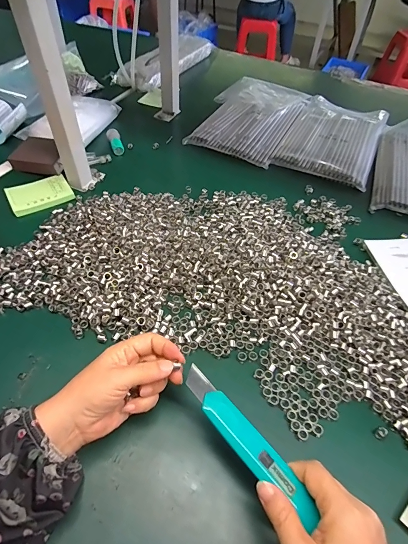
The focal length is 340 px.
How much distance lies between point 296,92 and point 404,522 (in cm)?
86.4

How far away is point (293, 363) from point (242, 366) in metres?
0.059

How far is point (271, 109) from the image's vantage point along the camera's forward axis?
2.552 feet

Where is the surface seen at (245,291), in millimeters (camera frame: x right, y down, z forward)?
(53, 25, 429)

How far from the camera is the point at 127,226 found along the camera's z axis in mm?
493

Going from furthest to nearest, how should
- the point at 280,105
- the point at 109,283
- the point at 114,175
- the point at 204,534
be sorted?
the point at 280,105 > the point at 114,175 > the point at 109,283 > the point at 204,534

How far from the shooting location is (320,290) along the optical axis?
0.432 meters

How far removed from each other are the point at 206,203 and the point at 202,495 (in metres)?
0.415

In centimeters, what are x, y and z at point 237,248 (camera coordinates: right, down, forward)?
(4.8, -3.4, 47.9)

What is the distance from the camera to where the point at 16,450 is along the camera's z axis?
0.839 feet

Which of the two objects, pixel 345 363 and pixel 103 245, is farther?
pixel 103 245

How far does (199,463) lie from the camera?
1.046ft

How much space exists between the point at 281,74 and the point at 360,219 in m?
0.717

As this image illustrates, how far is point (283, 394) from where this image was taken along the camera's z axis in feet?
1.172

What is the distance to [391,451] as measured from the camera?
1.086 feet

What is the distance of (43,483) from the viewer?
0.873 feet

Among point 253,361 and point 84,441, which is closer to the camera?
point 84,441

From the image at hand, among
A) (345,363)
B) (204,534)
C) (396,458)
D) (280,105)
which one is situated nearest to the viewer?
(204,534)

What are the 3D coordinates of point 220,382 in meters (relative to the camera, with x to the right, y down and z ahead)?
(0.018, 0.122, 0.371)

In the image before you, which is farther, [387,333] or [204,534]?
[387,333]

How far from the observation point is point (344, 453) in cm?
32.7

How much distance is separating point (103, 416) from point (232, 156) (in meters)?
0.548

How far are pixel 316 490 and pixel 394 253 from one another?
1.232 ft
